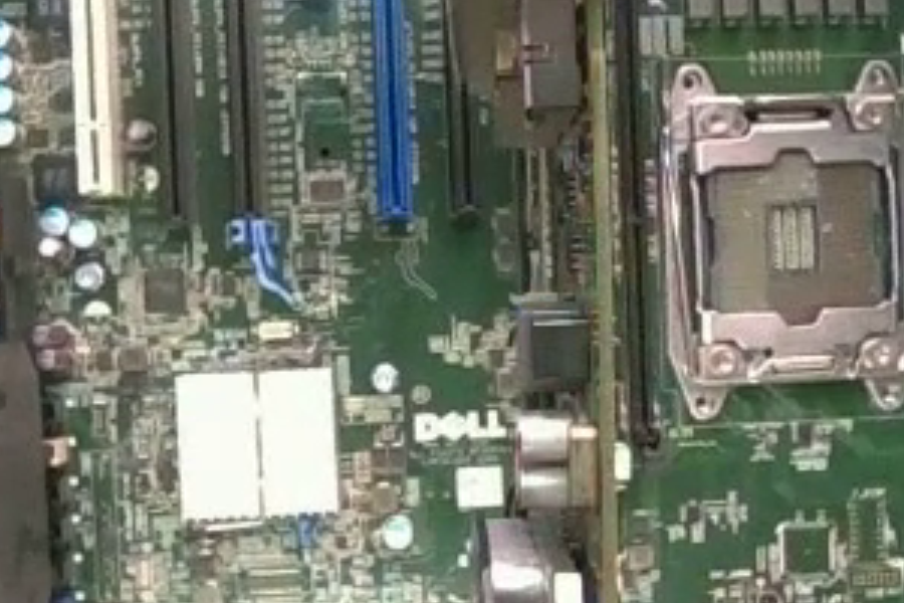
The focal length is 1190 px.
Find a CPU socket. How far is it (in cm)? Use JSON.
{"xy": [791, 203], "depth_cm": 34.7}
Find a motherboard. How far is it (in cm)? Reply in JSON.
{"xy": [308, 281], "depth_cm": 34.1}
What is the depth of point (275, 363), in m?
0.34
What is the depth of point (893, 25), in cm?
34.9
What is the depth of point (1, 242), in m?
0.31
